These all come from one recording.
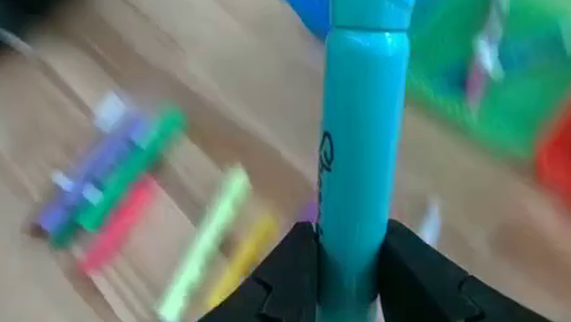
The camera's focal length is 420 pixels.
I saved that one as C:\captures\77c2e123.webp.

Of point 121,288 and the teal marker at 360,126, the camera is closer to the teal marker at 360,126.
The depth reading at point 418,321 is three inches.
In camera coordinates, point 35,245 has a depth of fourteen inches.
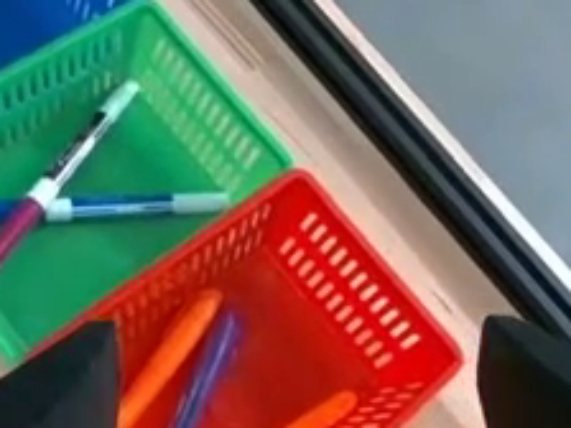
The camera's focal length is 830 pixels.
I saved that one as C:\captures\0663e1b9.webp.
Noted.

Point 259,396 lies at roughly fifteen inches from the camera.
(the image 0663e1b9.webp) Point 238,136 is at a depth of fifteen inches.
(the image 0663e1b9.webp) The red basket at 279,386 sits fifteen inches from the camera.
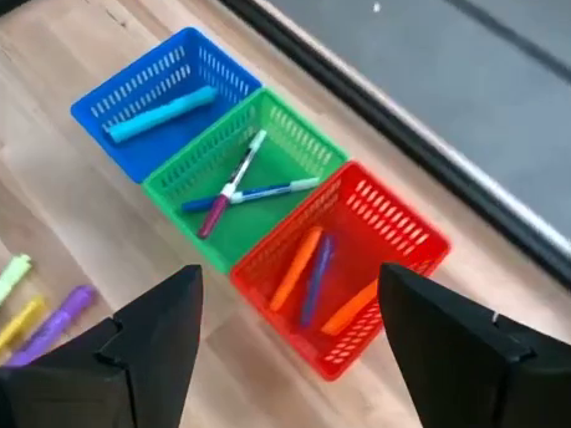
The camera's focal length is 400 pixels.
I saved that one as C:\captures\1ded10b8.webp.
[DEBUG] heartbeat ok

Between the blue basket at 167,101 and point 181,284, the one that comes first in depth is point 181,284.
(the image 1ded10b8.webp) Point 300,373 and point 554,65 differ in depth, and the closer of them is point 300,373.
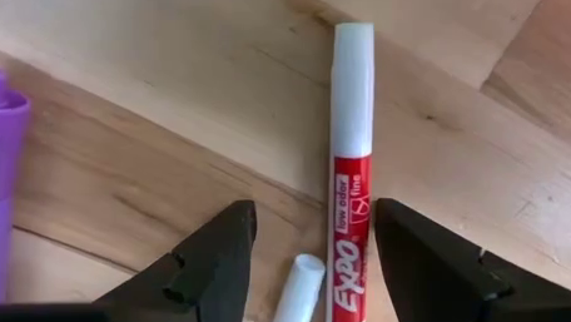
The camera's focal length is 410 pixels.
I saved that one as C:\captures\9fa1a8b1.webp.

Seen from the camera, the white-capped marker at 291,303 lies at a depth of four inches.
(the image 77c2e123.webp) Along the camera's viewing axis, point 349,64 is three inches out.
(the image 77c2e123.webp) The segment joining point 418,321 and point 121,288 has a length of twelve inches.
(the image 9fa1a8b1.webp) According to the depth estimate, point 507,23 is three inches from the camera.
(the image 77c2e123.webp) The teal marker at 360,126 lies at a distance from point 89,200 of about thirteen inches.
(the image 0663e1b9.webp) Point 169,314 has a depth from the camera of fifteen inches.
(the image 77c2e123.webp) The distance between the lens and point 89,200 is fourteen inches.
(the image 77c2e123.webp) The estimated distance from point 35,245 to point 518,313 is sixteen inches.
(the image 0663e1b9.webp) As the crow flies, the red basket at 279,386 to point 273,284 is two inches.
